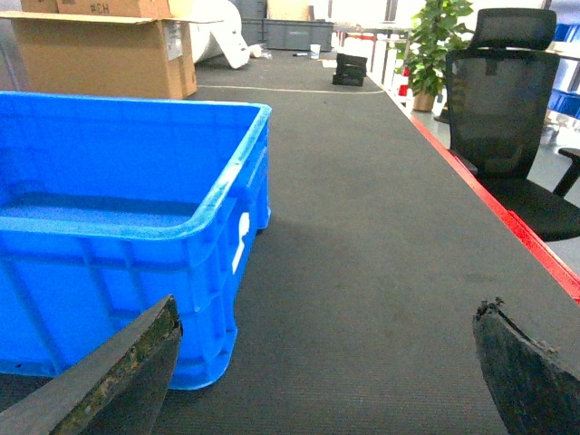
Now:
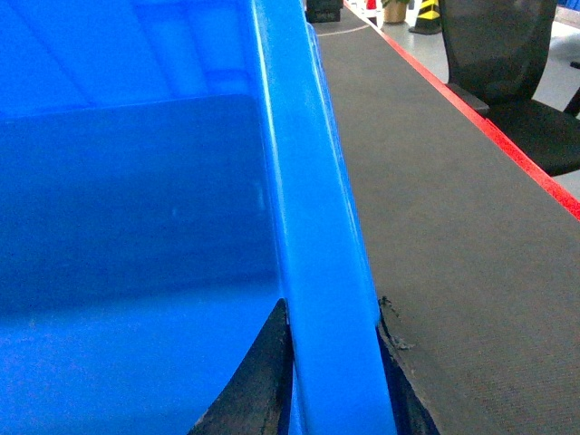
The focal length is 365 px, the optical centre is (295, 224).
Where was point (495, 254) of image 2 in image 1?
[426, 230]
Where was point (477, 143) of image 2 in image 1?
[442, 173]
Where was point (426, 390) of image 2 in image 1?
on the gripper
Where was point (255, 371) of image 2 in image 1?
on the gripper
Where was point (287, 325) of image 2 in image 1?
on the gripper
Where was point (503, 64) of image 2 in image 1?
[500, 145]
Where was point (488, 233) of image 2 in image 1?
[427, 220]
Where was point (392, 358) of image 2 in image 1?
on the gripper
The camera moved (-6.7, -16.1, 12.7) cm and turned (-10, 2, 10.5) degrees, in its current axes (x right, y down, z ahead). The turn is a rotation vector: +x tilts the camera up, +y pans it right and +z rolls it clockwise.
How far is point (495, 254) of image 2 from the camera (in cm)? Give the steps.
Match in image 1: (426, 230)
Lens distortion: small
With the camera's turn undone = (426, 230) rotated by (10, -2, -10.5) degrees = (407, 143)
Shift in y = 143 - 254 = -111 px
Pixels from centre = 143 - 224 = -81 px
Depth = (focal length * move down - pixels from centre * move ahead) / shift = (365 * (-16.1) - (-81) * 12.7) / (-111) = (-5876.5 - (-1028.7)) / (-111) = -4847.8 / (-111) = 43.7 cm
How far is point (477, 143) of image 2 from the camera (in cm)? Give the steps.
Match in image 1: (442, 173)
Lens distortion: small
With the camera's turn undone = (442, 173) rotated by (10, -2, -10.5) degrees = (416, 81)
Shift in y = 81 - 143 = -62 px
Pixels from centre = 81 - 224 = -143 px
Depth = (focal length * move down - pixels from centre * move ahead) / shift = (365 * (-16.1) - (-143) * 12.7) / (-62) = (-5876.5 - (-1816.1)) / (-62) = -4060.4 / (-62) = 65.5 cm
